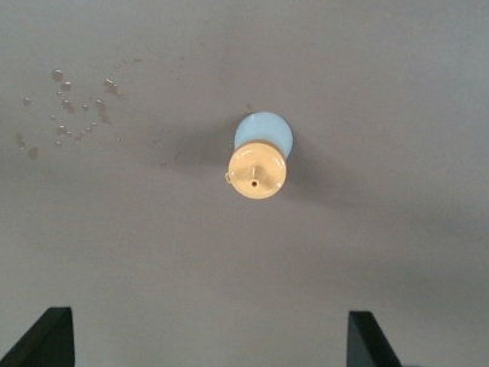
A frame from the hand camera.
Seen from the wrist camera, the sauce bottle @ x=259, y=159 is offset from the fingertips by 2.6 centimeters to the right.
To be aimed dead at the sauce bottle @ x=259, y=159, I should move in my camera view up.
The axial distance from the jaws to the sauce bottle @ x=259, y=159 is 26.4 centimeters.
